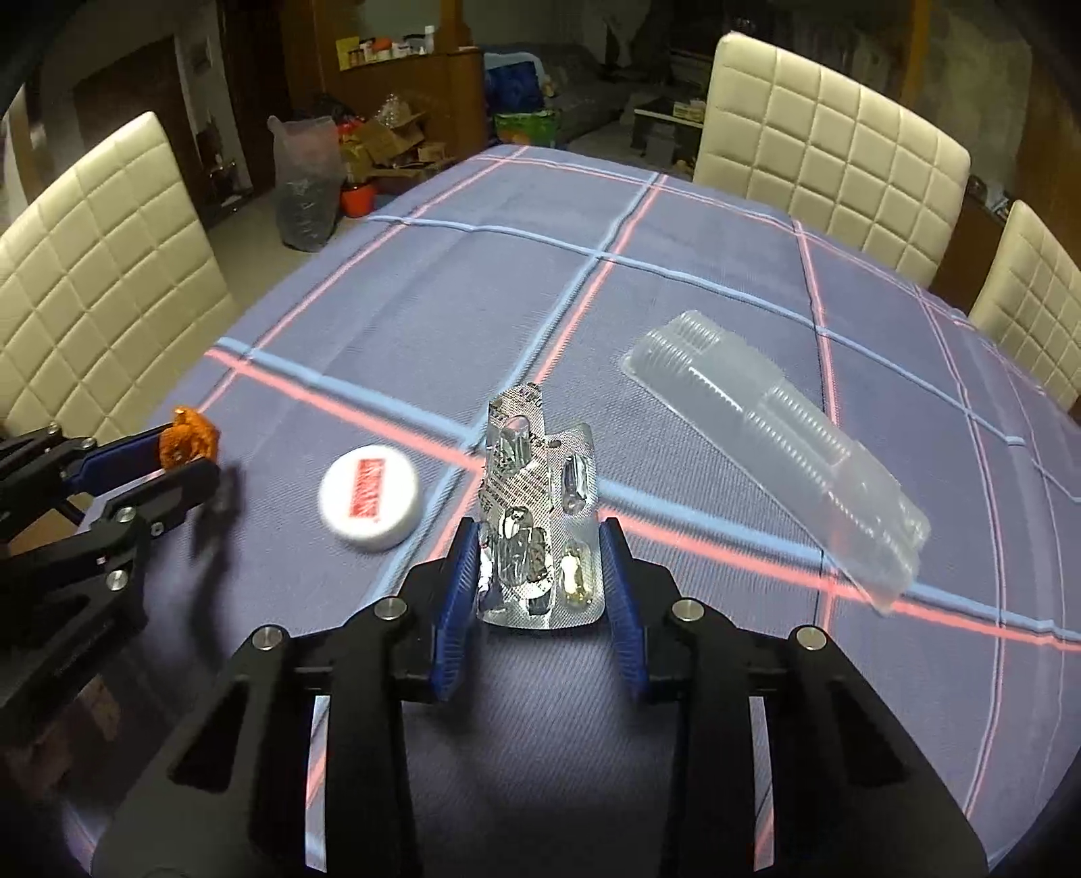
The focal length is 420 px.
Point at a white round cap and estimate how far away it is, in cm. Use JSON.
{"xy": [369, 492], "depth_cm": 13.8}
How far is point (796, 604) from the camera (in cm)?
12.5
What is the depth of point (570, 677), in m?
0.12
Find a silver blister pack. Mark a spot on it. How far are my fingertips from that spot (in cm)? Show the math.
Where the fingertips would meet: pixel (543, 547), depth ≈ 12.9 cm
Silver blister pack: pixel (538, 489), depth ≈ 11.9 cm
Ahead = object depth − fingertip depth = 11.9 − 12.9 = -1.0 cm
Right of the fingertips ≈ -0.1 cm
Down from the fingertips ≈ -2.0 cm
Total distance = √(ahead² + right² + down²) = √((-1.0)² + (-0.1)² + (-2.0)²) = 2.2 cm
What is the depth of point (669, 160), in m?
2.43
